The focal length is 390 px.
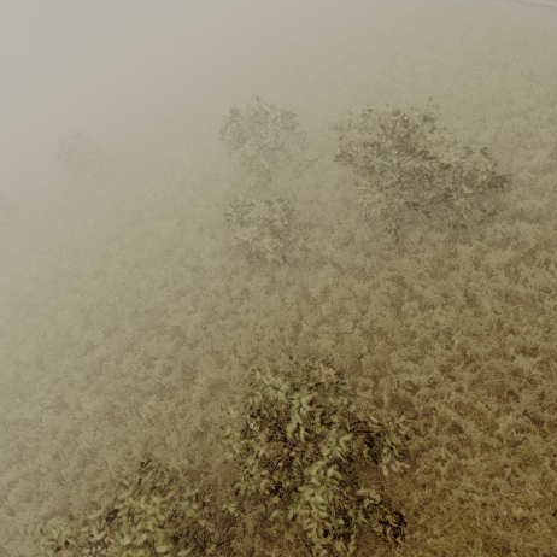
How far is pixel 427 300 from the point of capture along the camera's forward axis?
9.31m

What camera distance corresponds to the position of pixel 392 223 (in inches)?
388

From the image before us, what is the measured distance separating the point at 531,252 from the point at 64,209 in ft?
70.5

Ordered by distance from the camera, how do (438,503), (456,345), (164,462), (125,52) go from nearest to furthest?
(438,503) < (456,345) < (164,462) < (125,52)

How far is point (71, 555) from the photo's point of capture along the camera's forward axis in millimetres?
5732

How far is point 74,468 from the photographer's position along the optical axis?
31.8 ft

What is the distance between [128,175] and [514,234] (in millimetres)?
18705

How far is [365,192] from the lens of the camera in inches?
383

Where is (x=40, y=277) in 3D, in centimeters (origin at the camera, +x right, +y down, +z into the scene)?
(-1049, -6, 1653)

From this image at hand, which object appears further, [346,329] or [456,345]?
[346,329]

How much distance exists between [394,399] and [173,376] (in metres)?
5.55

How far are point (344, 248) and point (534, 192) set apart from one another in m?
5.28

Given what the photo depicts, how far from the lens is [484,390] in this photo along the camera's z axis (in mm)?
7873

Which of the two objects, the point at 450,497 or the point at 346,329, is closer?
the point at 450,497

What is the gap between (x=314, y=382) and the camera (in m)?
6.24

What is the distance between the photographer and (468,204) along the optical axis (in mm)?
9105

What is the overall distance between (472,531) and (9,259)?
20.9 meters

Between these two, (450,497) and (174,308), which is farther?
(174,308)

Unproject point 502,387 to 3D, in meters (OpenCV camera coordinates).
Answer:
(4.18, 2.01, 7.66)

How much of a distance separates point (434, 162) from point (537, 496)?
6.54 metres

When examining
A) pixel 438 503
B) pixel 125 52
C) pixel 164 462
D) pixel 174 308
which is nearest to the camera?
pixel 438 503
